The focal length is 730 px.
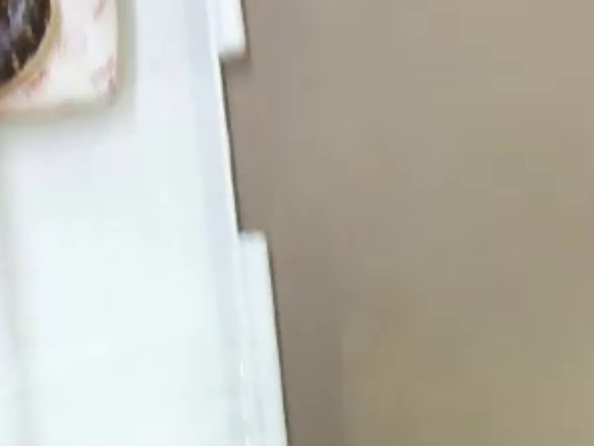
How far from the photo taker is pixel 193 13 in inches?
15.66

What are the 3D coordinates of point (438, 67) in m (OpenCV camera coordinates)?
(0.081, -0.089, 0.404)

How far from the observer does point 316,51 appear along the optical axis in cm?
40.7

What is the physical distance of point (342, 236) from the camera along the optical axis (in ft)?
1.339

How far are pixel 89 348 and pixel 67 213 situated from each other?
0.264ft

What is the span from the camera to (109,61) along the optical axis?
0.399 metres

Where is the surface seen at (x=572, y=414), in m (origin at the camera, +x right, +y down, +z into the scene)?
(0.166, 0.110, 0.402)

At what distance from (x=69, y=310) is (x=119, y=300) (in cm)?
3.2

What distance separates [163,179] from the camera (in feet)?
1.332

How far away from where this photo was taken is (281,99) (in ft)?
1.340

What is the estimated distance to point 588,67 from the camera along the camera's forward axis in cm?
40.0

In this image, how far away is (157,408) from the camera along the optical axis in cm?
40.8

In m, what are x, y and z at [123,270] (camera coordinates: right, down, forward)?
(-0.099, 0.026, 0.409)

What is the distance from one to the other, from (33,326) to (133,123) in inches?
5.32

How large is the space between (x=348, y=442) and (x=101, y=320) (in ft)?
0.528

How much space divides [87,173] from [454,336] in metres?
0.231

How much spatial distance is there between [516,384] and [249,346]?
0.516 ft

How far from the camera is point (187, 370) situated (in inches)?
16.03
